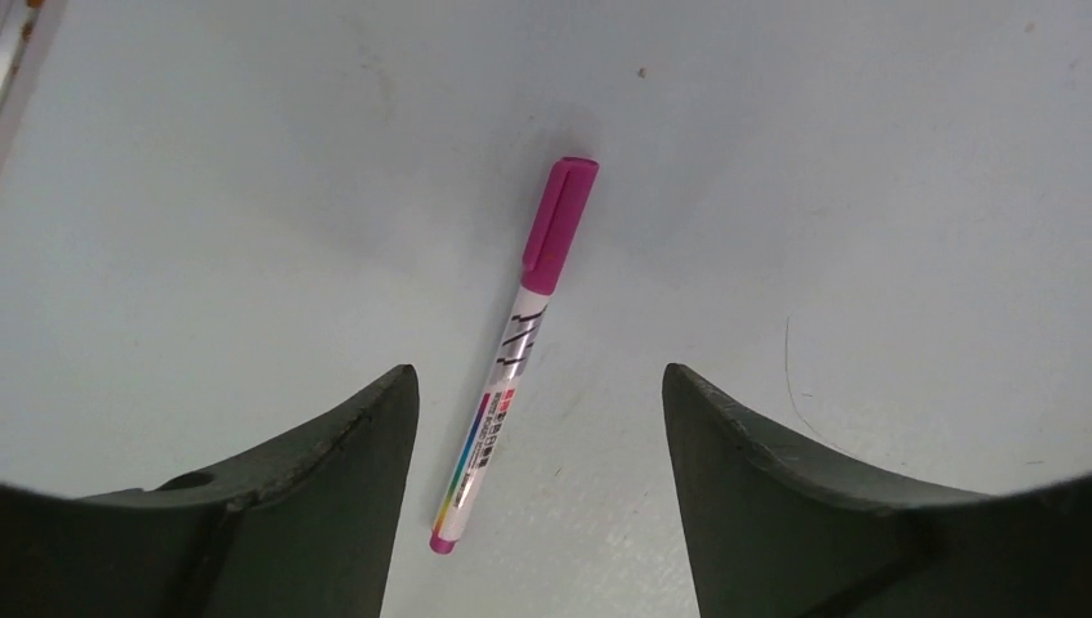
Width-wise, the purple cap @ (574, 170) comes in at 0.012 m.
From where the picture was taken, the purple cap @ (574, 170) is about 0.158 m away.
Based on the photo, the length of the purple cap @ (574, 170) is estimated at 0.041 m.
